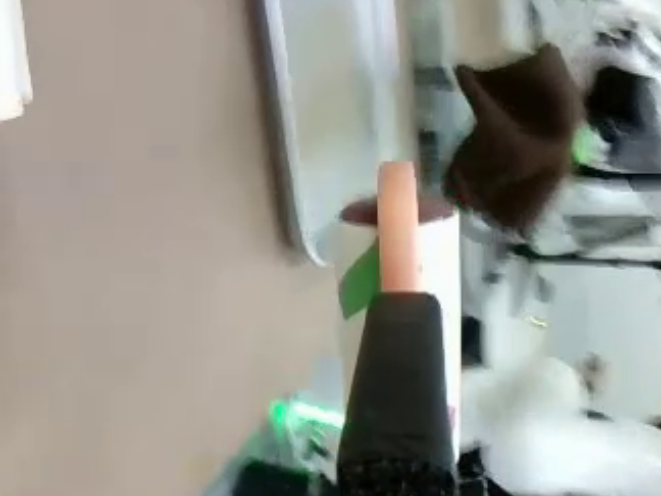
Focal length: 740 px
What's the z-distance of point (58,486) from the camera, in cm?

43.3 centimeters

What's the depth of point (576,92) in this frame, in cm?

55.4 centimeters

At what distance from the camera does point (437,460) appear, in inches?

4.5 inches

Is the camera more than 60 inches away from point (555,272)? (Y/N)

Y

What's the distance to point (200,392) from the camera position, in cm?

58.7 centimeters

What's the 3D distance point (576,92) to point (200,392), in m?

0.384 meters

